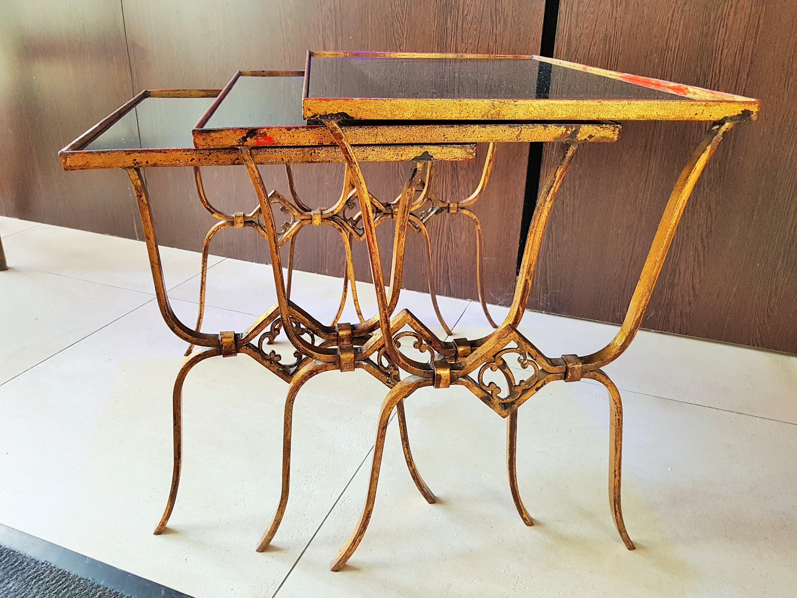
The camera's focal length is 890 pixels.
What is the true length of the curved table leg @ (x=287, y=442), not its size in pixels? 205 mm.
